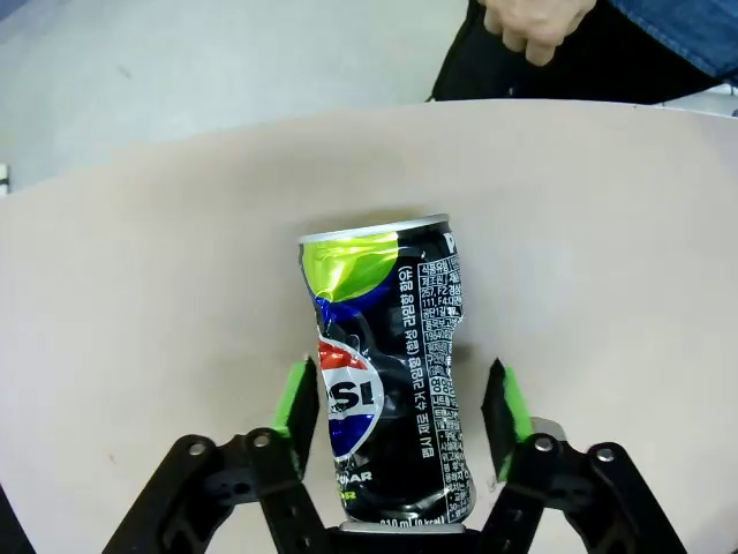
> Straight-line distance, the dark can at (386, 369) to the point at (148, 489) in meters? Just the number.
0.076
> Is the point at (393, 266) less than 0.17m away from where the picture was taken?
Yes.
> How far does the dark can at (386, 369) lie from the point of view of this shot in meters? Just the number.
0.125
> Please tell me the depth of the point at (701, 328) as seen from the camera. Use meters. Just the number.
0.160
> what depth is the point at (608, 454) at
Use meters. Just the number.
0.089
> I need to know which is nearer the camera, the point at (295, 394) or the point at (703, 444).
point at (295, 394)
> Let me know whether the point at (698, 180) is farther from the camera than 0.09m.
Yes.
